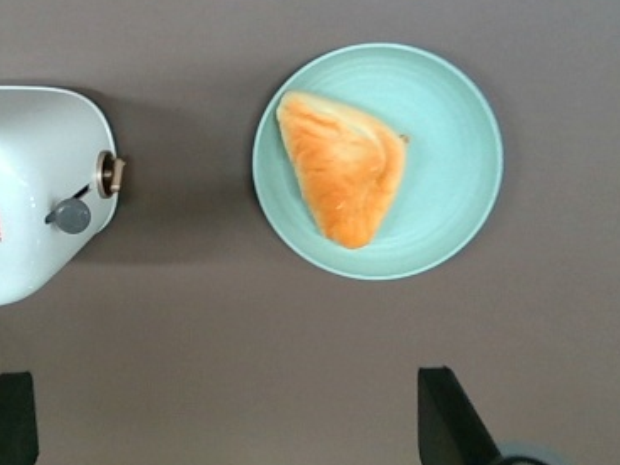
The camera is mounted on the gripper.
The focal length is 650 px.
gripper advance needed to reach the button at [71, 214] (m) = 0.27
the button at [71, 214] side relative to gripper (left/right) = left
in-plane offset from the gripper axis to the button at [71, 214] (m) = 0.12 left and 0.03 down
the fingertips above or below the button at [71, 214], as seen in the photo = below
